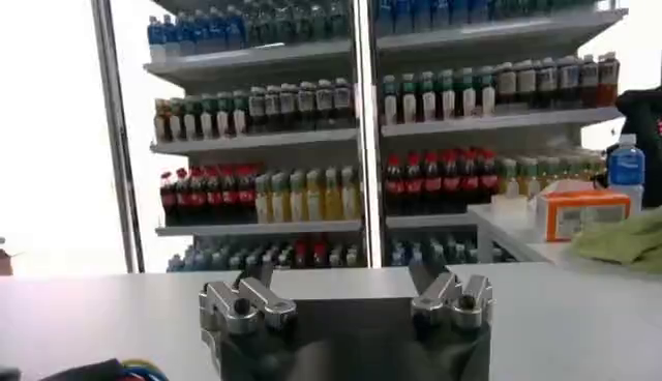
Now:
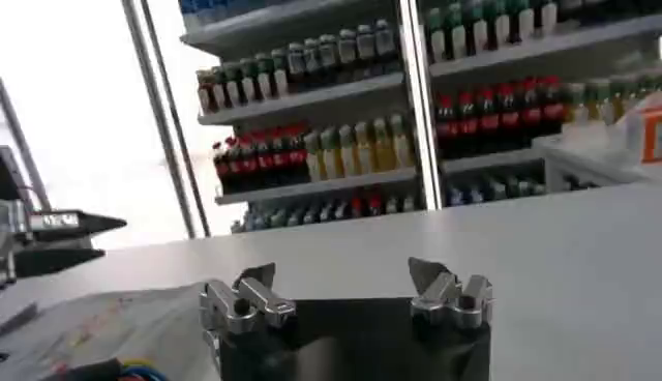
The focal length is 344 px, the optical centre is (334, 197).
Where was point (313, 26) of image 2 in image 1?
[278, 74]
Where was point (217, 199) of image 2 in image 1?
[159, 230]
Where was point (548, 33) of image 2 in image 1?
[487, 112]
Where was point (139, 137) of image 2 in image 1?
[88, 155]
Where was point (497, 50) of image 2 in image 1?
[442, 120]
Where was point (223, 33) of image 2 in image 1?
[188, 67]
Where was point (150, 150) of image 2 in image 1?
[98, 170]
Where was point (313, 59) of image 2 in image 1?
[273, 104]
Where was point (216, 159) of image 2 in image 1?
[163, 189]
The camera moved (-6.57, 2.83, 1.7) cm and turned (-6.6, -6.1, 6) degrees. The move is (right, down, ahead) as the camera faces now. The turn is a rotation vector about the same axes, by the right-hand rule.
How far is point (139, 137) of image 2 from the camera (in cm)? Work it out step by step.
In image 1: (88, 155)
Lens distortion: small
Corrected for the turn = (88, 155) rotated by (6.6, 6.1, -6) degrees = (131, 141)
Parallax in x = 131 - 139 = -8 px, too small to triangulate
Depth ≈ 233.3 cm
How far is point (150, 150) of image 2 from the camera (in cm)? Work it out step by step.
In image 1: (98, 170)
Lens distortion: small
Corrected for the turn = (98, 170) rotated by (6.6, 6.1, -6) degrees = (143, 155)
Parallax in x = 143 - 150 = -7 px, too small to triangulate
Depth ≈ 234.1 cm
